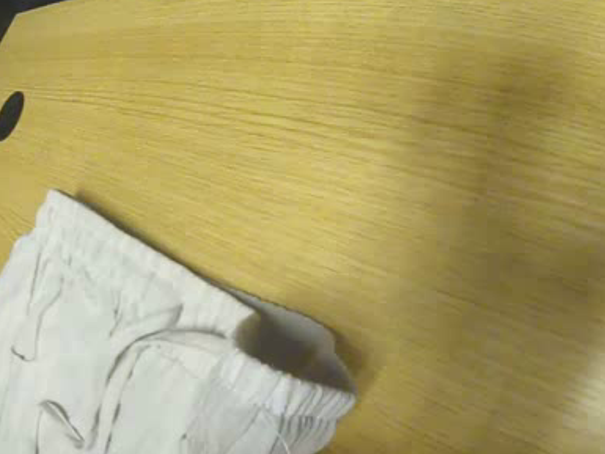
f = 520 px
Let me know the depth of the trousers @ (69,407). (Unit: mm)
around 256 millimetres
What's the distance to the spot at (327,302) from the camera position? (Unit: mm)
around 213 millimetres
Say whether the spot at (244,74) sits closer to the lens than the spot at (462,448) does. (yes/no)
no
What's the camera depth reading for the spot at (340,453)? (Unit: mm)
around 188 millimetres
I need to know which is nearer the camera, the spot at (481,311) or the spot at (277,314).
the spot at (481,311)
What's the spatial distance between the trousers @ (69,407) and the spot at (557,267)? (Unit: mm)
around 268 millimetres
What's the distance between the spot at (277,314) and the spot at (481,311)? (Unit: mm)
around 84 millimetres
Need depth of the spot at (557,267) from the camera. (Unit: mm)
around 171 millimetres
